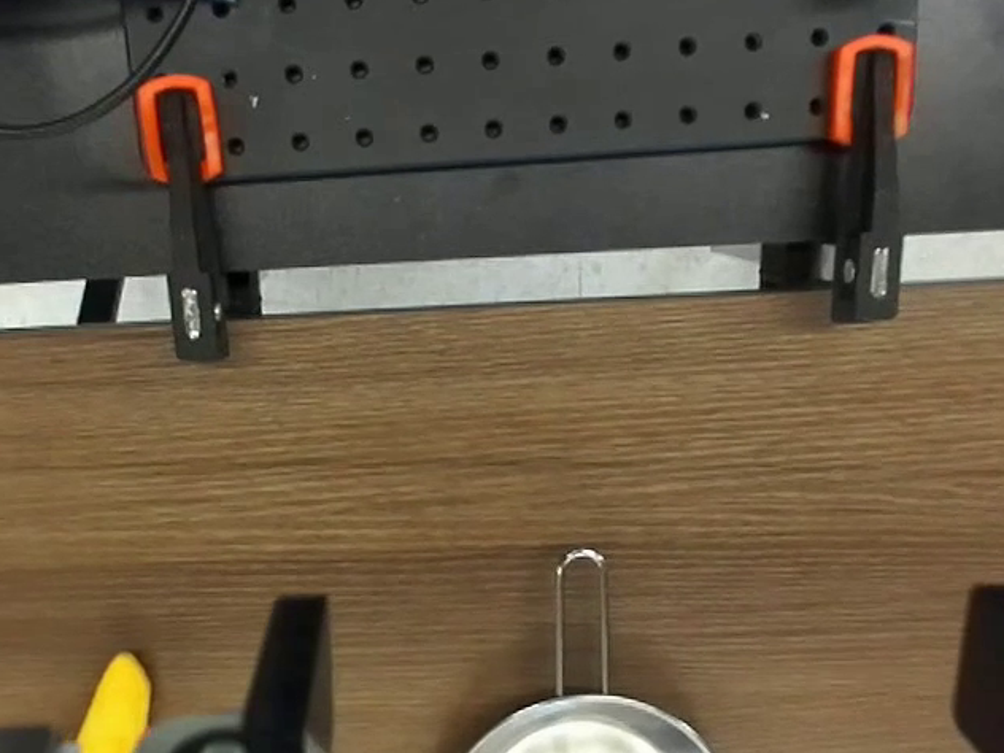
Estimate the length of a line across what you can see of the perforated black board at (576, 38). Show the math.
True size: about 28.3 cm
Edges: (173, 57), (911, 23)
Apparent size = sqrt((911 - 173)^2 + (57 - 23)^2) = 739 px
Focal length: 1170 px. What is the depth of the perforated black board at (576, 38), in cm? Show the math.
Distance from the camera = focal length * true size / apparent size = 1170 * 28.3 / 739 = 44.8 cm
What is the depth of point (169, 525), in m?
0.512
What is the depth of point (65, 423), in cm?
49.9
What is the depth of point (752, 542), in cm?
51.7
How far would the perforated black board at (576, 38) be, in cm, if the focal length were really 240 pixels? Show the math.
Distance from the camera = focal length * true size / apparent size = 240 * 28.3 / 739 = 9.2 cm
